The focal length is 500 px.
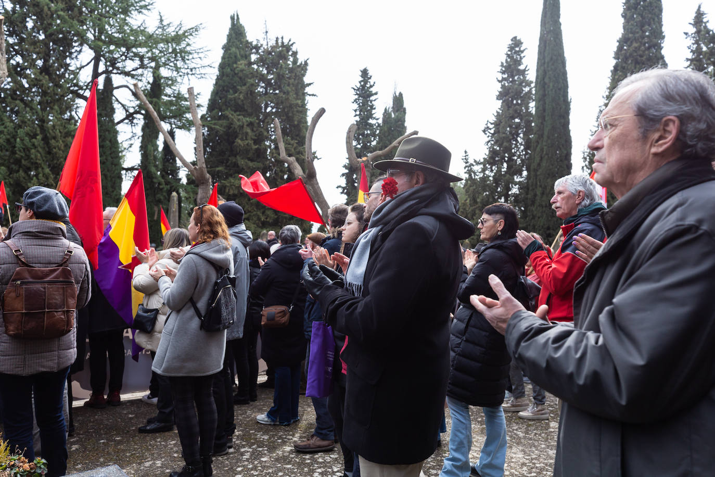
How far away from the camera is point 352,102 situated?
1384 inches

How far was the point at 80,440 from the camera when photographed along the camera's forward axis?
4809 millimetres

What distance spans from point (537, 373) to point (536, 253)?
2428mm

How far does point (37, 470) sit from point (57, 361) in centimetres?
87

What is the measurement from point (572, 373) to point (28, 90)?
23.9m

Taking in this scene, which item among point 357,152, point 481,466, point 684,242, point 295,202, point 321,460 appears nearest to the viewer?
point 684,242

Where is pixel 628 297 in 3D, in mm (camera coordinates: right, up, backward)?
(610, -133, -1132)

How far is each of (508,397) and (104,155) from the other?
20.0 m

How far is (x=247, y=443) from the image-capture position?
4816mm

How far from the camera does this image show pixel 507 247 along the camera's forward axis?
3963mm

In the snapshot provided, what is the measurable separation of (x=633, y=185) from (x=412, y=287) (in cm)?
99

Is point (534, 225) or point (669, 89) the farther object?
point (534, 225)

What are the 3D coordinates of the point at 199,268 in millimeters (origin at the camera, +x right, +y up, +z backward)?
(-1171, -225, -3713)

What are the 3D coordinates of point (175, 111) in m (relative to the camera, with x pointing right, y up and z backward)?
(-8.33, 5.83, -23.03)

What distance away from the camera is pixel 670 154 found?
1289 millimetres

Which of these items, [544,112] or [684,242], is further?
[544,112]

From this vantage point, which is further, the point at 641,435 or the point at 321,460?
the point at 321,460

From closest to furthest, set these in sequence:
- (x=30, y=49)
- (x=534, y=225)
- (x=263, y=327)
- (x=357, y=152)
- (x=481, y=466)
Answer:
1. (x=481, y=466)
2. (x=263, y=327)
3. (x=30, y=49)
4. (x=534, y=225)
5. (x=357, y=152)

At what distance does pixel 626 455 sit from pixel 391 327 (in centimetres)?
106

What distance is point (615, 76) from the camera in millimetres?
23953

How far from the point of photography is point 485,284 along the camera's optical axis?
12.6 ft

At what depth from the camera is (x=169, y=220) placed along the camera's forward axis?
23.4 meters

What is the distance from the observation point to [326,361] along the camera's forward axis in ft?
12.8
